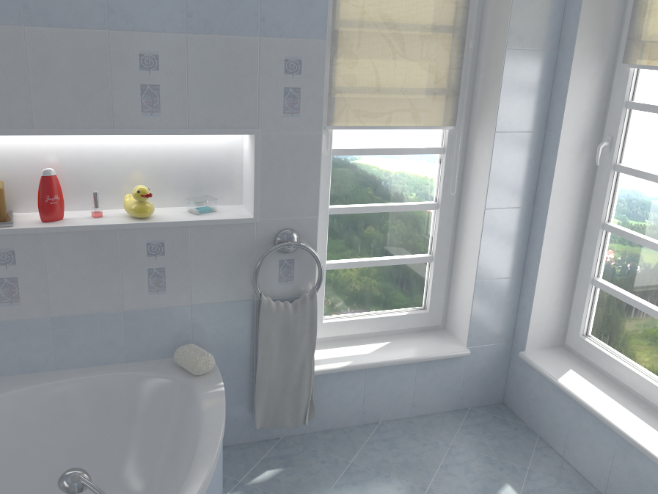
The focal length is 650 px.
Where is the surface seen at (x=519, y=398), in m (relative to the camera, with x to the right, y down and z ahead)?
(0.90, 0.72, 3.09)

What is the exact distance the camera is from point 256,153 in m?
2.41

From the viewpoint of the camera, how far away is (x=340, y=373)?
284 centimetres

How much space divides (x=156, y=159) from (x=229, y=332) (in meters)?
0.74

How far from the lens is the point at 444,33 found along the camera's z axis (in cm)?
270

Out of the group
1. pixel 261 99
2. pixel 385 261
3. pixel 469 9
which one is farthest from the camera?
pixel 385 261

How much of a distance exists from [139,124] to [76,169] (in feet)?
1.15

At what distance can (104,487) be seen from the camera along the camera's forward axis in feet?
7.76

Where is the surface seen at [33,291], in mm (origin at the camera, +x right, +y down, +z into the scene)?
(-1051, 156, 2299)

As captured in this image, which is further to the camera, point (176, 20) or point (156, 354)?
point (156, 354)

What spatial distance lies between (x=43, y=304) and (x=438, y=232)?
1699mm

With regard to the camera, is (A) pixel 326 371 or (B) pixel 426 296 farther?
(B) pixel 426 296

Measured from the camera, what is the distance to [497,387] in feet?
10.4

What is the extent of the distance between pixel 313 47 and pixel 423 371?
1.53m

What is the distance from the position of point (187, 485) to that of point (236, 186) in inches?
47.5

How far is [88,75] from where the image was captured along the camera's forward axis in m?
2.14

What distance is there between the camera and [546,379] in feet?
9.50

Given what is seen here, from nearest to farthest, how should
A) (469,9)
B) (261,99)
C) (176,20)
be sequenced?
(176,20)
(261,99)
(469,9)

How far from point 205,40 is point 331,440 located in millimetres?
1732

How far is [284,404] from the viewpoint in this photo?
8.90 ft

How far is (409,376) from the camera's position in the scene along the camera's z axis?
2.98 meters

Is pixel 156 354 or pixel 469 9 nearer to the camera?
pixel 156 354

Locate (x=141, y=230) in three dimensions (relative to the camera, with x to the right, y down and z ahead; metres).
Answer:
(-0.68, -0.06, 2.36)
